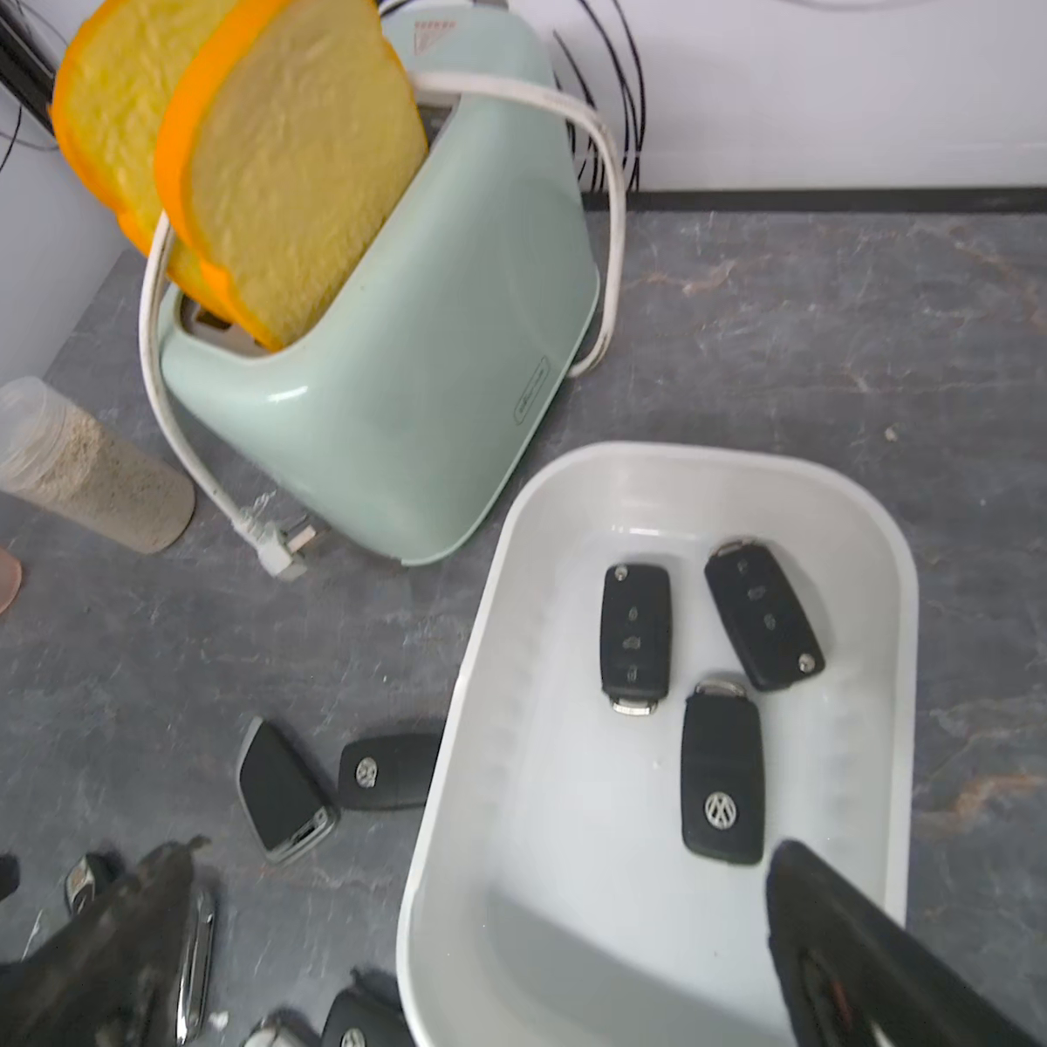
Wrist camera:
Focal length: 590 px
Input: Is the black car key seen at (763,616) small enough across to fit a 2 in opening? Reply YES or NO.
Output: YES
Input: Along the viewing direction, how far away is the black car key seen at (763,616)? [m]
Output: Depth: 0.271 m.
